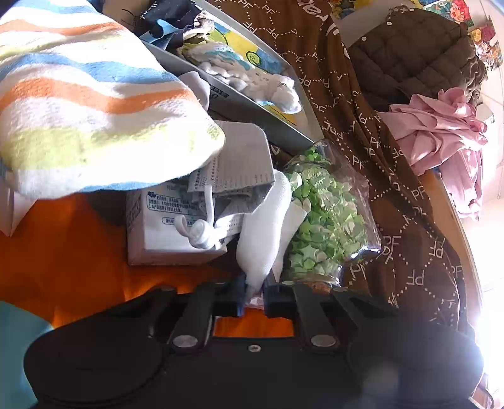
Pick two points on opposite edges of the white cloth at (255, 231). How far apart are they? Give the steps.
Real size ≈ 2.1 cm
Opposite edges: (241, 228), (280, 238)
Apparent size = √((280 - 241)² + (238 - 228)²) = 40 px
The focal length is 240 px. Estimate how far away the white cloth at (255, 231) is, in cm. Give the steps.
Distance = focal length × real size / apparent size = 240 × 2.1 / 40 = 12.6 cm
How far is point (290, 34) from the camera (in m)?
0.426
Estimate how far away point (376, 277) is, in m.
0.279
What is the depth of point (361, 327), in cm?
6.3
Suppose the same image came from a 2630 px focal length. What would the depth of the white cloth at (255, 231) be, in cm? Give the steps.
Distance = focal length × real size / apparent size = 2630 × 2.1 / 40 = 138.1 cm
